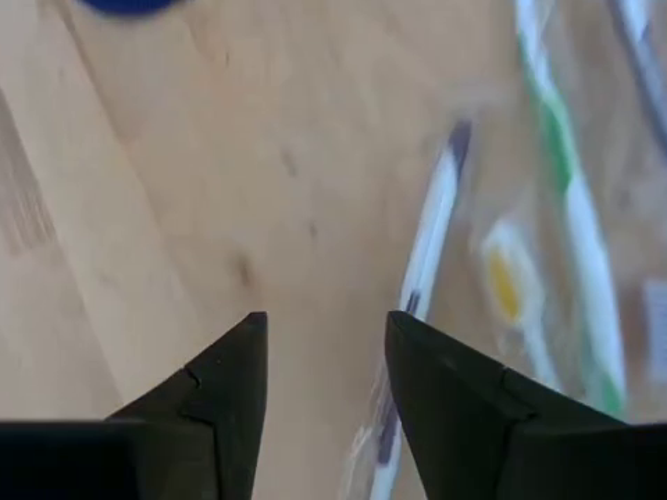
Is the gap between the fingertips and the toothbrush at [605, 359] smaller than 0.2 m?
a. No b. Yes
b
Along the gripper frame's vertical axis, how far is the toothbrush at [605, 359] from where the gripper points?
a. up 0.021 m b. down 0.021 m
b
